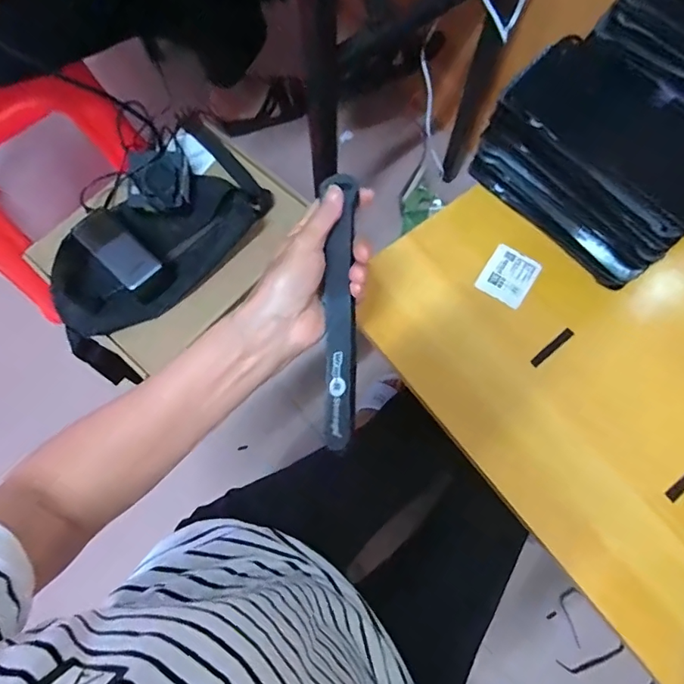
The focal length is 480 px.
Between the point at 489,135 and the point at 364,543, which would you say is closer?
the point at 489,135

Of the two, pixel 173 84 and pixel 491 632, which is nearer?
pixel 491 632

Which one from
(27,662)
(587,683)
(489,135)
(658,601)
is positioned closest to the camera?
(27,662)

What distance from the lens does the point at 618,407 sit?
0.486 meters

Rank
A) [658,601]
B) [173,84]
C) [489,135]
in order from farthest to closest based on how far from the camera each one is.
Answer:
1. [173,84]
2. [489,135]
3. [658,601]

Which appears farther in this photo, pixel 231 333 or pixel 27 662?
pixel 231 333

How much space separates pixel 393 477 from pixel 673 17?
512 millimetres

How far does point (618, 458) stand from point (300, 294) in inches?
13.83

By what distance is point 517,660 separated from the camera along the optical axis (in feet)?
2.694

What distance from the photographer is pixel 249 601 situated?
0.951 ft

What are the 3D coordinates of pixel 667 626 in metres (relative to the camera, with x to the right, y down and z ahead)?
(0.265, 0.232, 0.390)

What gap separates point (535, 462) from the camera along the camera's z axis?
0.463 meters

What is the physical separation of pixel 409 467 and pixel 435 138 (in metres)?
0.916

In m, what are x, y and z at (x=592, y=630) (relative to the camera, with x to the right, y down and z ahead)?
(0.426, 0.491, 0.815)

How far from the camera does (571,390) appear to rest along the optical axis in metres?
0.497

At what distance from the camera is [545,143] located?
44.7cm

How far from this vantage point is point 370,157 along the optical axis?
3.813ft

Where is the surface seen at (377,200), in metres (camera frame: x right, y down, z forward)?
(0.089, -0.360, 1.214)

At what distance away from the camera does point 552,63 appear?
17.84 inches

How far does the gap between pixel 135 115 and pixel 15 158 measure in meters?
0.694

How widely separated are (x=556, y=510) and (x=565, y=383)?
0.427 feet

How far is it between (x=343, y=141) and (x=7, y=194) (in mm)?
863

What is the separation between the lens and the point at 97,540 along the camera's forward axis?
0.849m
